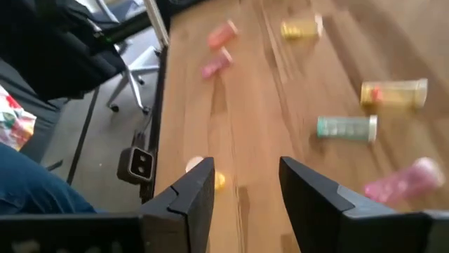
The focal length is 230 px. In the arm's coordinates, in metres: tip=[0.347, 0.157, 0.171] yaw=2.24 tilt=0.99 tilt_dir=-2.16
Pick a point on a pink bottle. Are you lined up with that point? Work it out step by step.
Pink bottle: pixel (418, 179)
Spot straight below the gripper: (309, 223)
Error right in the image: about 0.113 m
Error up in the image: about 0.033 m
Image right, in the arm's axes = (cos(yaw), sin(yaw)) = (cos(2.24), sin(2.24)) = (-0.620, 0.784)
Image up, in the arm's axes = (-sin(yaw), cos(yaw)) = (-0.784, -0.620)
Move = error right * image right + error up * image up = 0.113 * (-0.620, 0.784) + 0.033 * (-0.784, -0.620) = (-0.096, 0.068) m
New position = tip + move = (0.347, 0.157) + (-0.096, 0.068) = (0.251, 0.225) m
Distance to move = sqrt((-0.096)^2 + 0.068^2) = 0.118 m
Lined up (within 0.02 m)? 0.118 >= 0.02, so no
